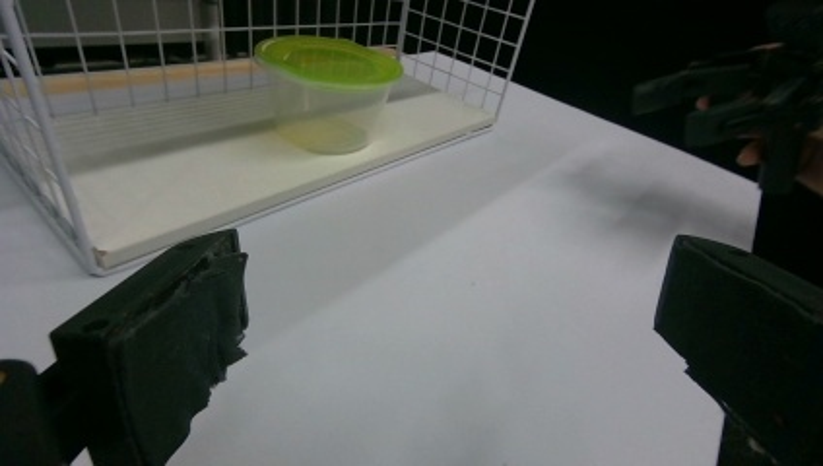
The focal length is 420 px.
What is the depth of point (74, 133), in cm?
28.0
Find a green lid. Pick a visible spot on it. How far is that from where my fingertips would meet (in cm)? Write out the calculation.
Where the fingertips would meet: at (447, 261), depth ≈ 11.4 cm
Green lid: at (327, 63), depth ≈ 31.2 cm
Forward = object depth - fingertip depth = 31.2 - 11.4 = 19.8 cm
Right of the fingertips ≈ -7.2 cm
Down from the fingertips ≈ -13.4 cm
Straight-line distance = sqrt(forward^2 + right^2 + down^2) = sqrt(19.8^2 + (-7.2)^2 + (-13.4)^2) = 25.0 cm
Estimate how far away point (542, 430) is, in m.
0.19
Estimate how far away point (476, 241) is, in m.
0.30
